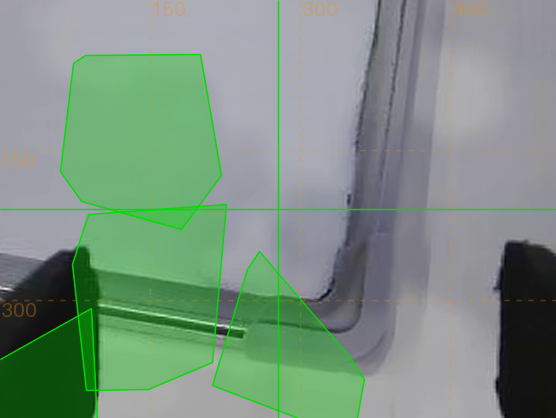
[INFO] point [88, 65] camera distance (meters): 0.335
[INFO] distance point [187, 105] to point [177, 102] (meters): 0.004
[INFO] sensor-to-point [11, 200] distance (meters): 0.312
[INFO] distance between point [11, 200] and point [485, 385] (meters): 0.185
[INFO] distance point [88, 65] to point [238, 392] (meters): 0.145
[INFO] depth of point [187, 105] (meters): 0.327
